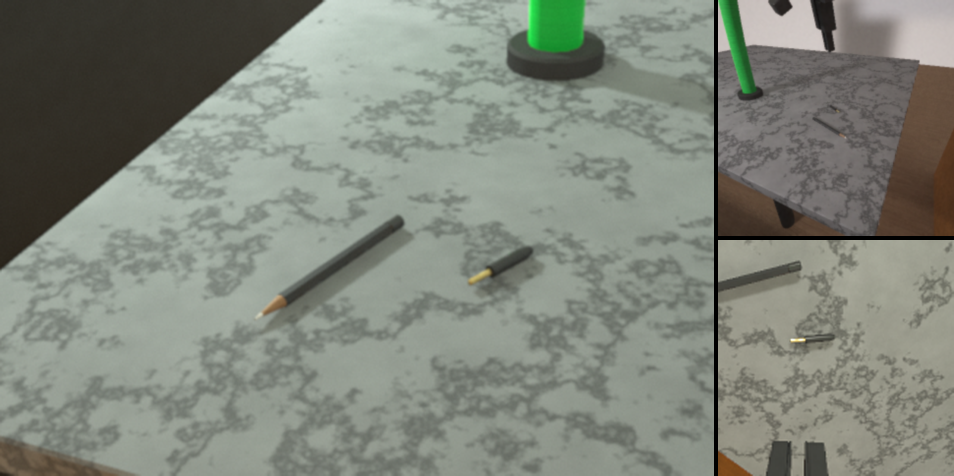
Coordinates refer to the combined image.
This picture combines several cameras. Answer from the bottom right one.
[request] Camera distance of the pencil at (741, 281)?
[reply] 25.4 centimetres
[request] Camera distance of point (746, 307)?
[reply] 27.6 centimetres
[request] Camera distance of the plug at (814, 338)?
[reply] 30.9 centimetres
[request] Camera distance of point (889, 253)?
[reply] 29.2 centimetres
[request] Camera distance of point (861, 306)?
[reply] 31.4 centimetres
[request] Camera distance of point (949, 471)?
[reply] 54.6 centimetres
